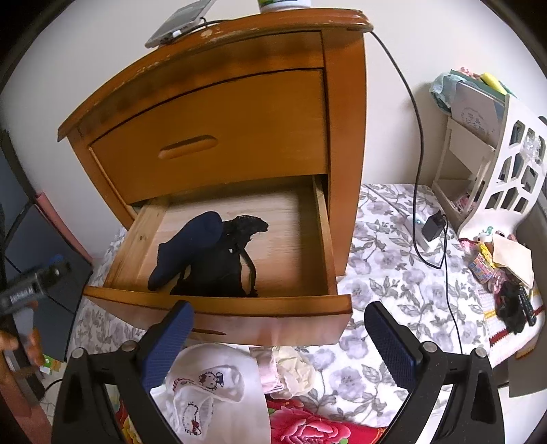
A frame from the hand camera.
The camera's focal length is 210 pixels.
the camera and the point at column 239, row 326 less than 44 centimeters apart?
Yes
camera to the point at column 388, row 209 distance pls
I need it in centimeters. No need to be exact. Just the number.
57
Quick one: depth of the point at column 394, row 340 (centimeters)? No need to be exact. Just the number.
8
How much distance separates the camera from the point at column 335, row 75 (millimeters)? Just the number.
166
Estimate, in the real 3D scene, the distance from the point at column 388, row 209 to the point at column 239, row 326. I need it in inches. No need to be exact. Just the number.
22
